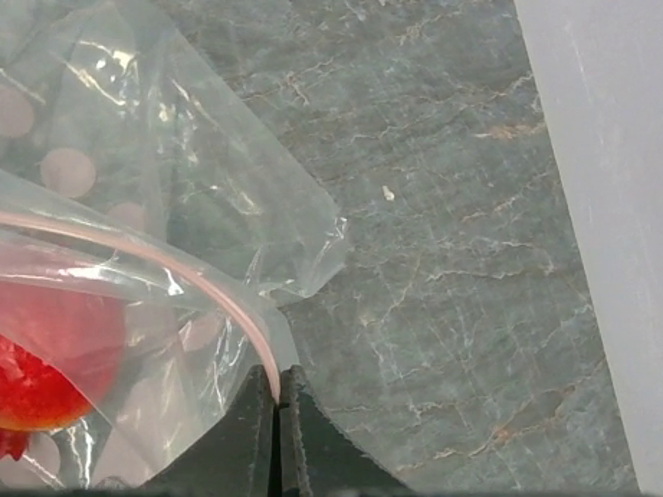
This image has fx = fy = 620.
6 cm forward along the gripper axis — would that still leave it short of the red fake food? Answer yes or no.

No.

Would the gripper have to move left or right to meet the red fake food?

Left.

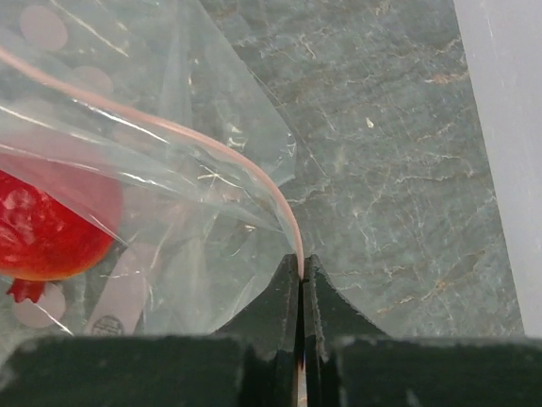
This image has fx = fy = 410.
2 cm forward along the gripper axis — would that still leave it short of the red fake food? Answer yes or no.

Yes.

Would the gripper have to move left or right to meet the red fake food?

Left.

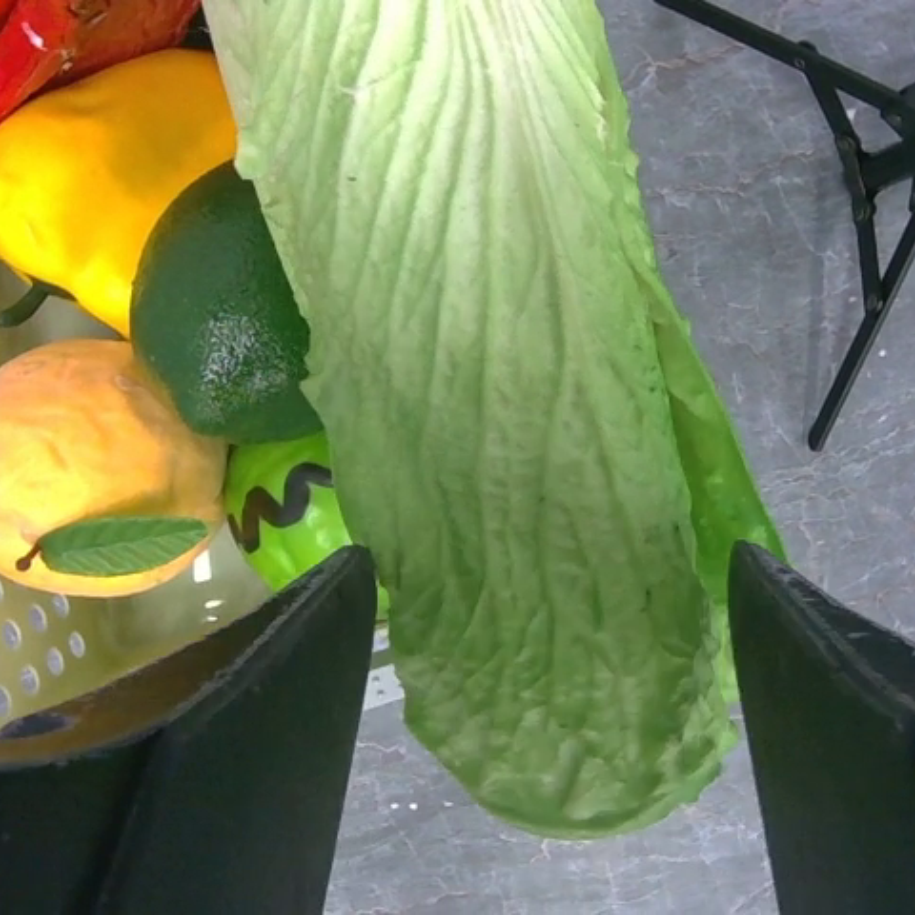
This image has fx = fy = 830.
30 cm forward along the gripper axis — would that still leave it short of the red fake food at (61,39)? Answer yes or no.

No.

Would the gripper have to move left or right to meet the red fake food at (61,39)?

Left.

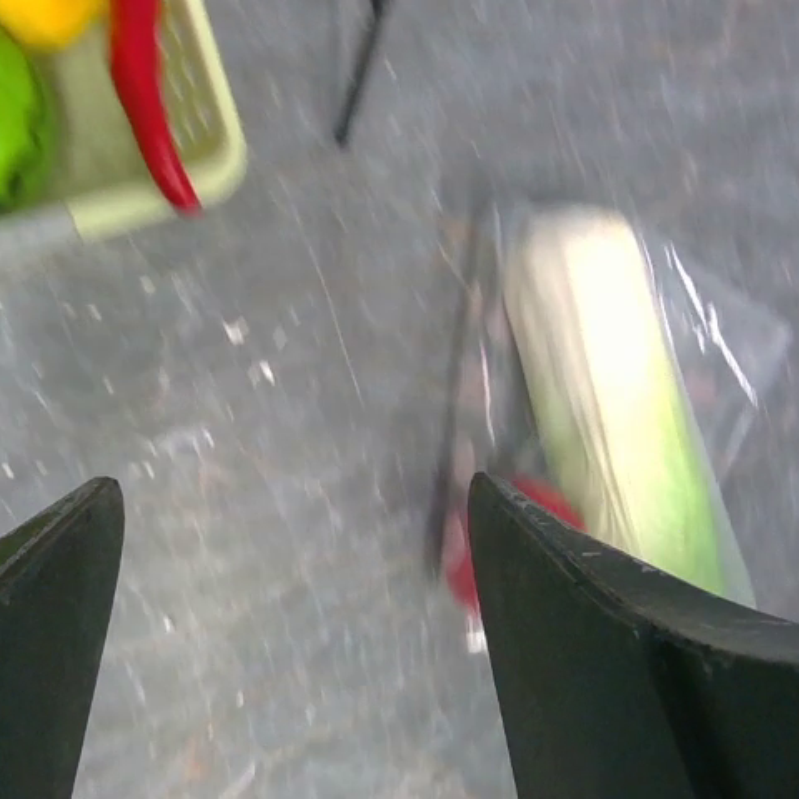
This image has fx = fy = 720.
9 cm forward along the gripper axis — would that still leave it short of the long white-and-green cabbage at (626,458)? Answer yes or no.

Yes.

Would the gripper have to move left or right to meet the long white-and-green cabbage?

Right.

